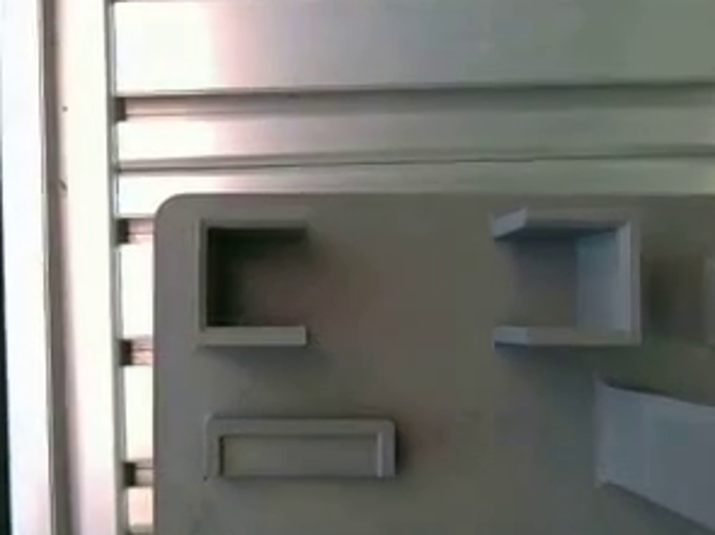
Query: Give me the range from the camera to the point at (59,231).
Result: 0.306 m
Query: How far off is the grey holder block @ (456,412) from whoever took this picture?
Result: 0.309 m
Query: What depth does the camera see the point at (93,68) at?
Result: 0.308 m
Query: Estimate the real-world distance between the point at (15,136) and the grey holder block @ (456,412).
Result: 0.167 m
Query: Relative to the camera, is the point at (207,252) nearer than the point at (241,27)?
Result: Yes
